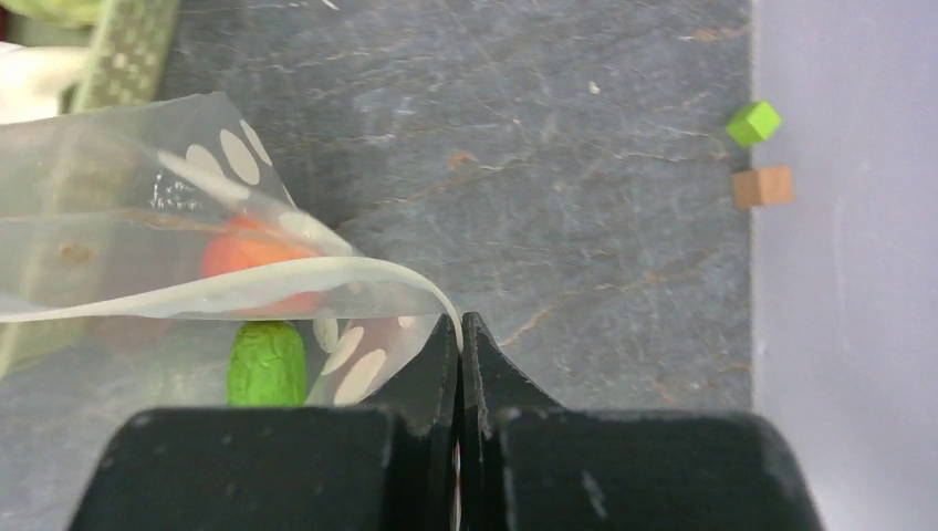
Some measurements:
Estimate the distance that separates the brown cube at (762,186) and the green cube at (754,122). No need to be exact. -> about 5 cm
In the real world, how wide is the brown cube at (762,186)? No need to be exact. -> about 3 cm
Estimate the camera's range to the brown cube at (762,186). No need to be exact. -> about 38 cm
